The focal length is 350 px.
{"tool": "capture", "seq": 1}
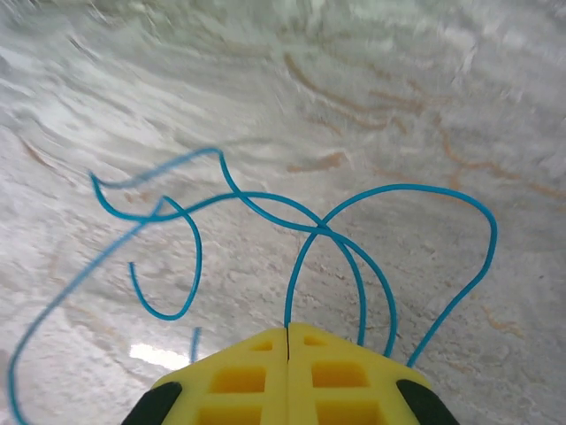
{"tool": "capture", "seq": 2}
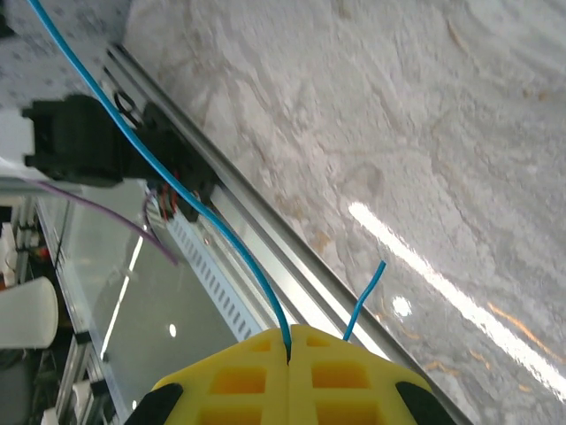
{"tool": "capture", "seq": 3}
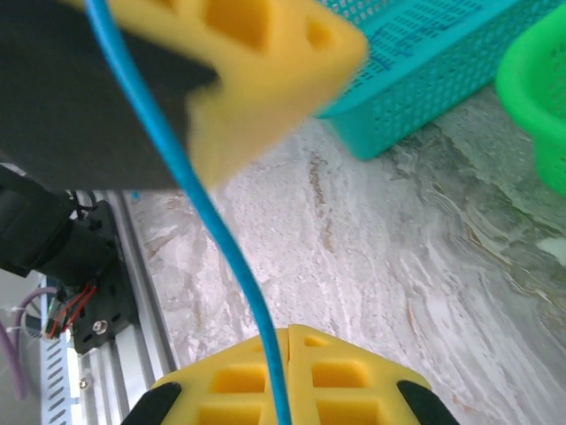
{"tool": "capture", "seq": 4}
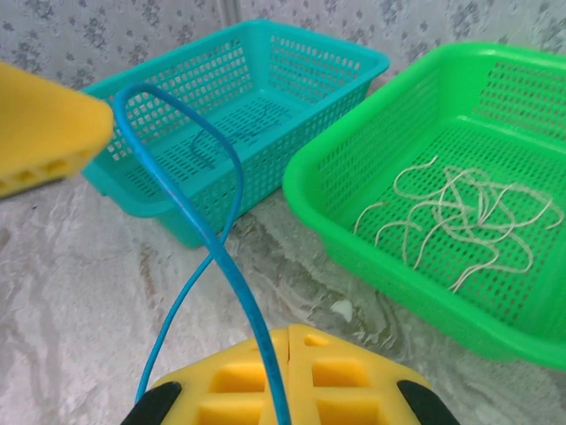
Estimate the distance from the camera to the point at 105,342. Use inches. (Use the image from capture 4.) 12 in.
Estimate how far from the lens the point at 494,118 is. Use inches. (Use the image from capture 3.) 12 in.
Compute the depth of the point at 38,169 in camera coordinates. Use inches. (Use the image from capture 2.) 13 in.
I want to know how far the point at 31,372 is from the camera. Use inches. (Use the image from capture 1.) 6 in.
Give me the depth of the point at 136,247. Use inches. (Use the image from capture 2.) 21 in.
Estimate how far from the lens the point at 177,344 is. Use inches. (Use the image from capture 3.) 12 in.
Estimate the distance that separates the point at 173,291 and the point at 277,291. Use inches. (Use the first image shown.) 2 in.
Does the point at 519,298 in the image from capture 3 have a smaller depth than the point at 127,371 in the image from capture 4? Yes.
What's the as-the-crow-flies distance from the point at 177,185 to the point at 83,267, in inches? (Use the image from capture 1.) 2 in.
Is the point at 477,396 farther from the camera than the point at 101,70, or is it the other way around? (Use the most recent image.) The point at 101,70.
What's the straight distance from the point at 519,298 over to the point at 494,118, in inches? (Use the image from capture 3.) 7 in.
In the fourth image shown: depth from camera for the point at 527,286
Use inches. 12 in.
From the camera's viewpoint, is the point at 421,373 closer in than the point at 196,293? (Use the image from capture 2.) Yes.
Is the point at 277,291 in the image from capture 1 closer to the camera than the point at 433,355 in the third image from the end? Yes.
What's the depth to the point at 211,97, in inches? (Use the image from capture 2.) 15 in.
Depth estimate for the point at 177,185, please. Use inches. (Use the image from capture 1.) 6 in.
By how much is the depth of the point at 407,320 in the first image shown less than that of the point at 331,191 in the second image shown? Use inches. 6 in.
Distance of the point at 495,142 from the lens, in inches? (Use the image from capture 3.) 12 in.
